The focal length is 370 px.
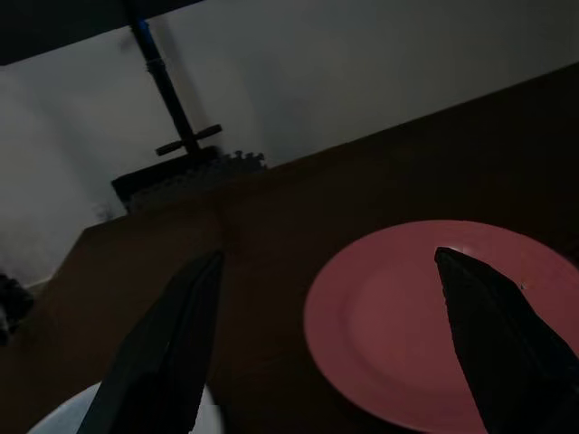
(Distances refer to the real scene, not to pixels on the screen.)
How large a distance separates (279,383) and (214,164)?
109.4 cm

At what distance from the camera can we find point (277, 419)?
0.244 metres

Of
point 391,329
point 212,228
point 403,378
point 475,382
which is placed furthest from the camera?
point 212,228

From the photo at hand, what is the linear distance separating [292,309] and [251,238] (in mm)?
142

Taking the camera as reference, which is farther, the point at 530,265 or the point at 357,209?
the point at 357,209

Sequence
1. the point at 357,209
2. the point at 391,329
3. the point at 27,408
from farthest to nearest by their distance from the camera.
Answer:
the point at 357,209 → the point at 27,408 → the point at 391,329

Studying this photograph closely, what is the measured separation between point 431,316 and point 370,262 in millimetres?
71

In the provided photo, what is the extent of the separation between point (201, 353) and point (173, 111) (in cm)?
121.9

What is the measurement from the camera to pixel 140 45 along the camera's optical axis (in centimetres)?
108.9

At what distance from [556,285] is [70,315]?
1.563 ft

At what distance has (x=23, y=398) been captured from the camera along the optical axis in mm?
332

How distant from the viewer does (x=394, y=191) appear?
0.452 metres

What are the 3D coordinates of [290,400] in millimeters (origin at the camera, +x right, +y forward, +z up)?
(0, 254, -131)

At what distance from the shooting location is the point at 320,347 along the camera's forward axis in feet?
0.858

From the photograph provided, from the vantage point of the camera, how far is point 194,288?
8.3 cm

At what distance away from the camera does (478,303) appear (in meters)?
0.085

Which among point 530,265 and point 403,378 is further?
point 530,265

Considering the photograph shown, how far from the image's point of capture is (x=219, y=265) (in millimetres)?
102

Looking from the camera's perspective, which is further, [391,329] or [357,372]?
[391,329]

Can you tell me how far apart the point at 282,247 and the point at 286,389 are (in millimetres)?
176

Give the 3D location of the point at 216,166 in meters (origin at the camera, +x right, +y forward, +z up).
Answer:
(-0.257, 1.278, 0.154)

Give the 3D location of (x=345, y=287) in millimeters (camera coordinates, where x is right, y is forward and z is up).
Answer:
(46, 314, -65)

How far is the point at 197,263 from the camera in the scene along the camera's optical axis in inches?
3.74
